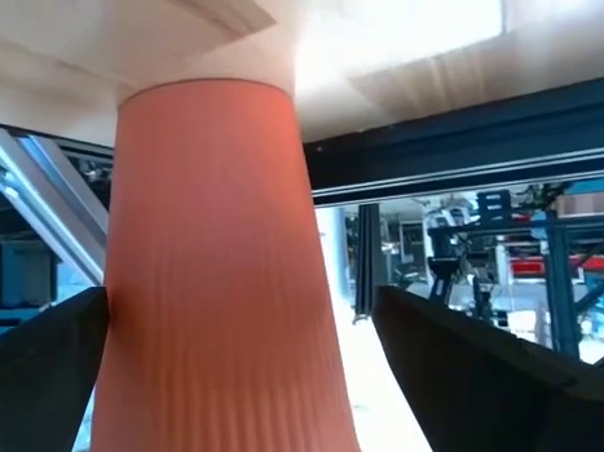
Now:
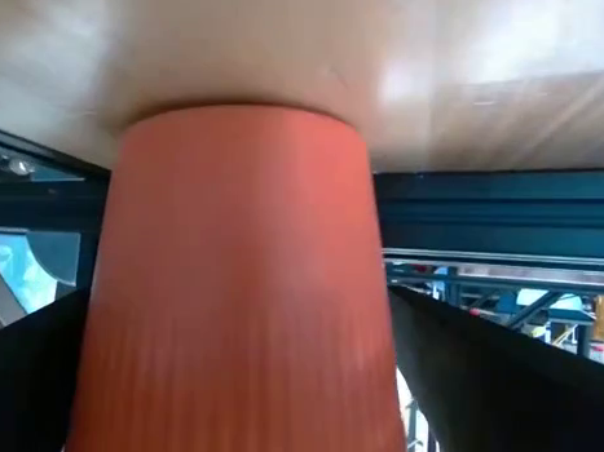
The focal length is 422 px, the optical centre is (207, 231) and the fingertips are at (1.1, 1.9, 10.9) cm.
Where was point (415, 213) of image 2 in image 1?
[396, 155]
